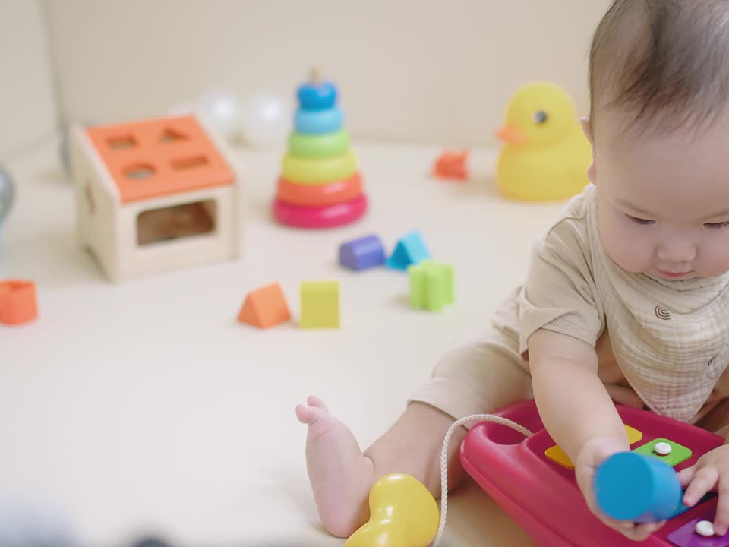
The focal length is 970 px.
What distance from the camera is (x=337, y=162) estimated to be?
1.65 metres

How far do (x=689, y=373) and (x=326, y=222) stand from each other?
0.89m

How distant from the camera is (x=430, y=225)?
1680 millimetres

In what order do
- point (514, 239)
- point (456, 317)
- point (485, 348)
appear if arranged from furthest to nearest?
1. point (514, 239)
2. point (456, 317)
3. point (485, 348)

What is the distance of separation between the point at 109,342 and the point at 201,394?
0.21m

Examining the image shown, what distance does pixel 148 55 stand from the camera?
2.24 metres

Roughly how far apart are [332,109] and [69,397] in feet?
2.36

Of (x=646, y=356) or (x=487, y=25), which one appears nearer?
(x=646, y=356)

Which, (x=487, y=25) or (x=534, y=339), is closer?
(x=534, y=339)

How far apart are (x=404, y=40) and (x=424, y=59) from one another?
59mm

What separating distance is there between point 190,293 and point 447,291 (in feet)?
1.24

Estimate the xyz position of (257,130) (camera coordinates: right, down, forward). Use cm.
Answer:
(-23, -31, 210)

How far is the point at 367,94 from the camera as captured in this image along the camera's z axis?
2.14 metres

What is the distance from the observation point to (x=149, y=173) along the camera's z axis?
1565 millimetres

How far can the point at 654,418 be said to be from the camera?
0.86 m

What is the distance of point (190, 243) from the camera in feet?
4.97

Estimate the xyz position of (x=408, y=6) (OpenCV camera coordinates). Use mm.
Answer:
(92, -562, 2047)

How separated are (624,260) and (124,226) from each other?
866 millimetres

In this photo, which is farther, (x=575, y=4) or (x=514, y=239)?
(x=575, y=4)

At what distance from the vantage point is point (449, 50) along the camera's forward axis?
206 cm

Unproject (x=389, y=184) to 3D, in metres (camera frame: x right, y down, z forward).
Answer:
(0.05, -0.17, 1.89)

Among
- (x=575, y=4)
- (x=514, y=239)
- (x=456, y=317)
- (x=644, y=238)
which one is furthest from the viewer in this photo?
(x=575, y=4)

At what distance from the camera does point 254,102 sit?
207 cm
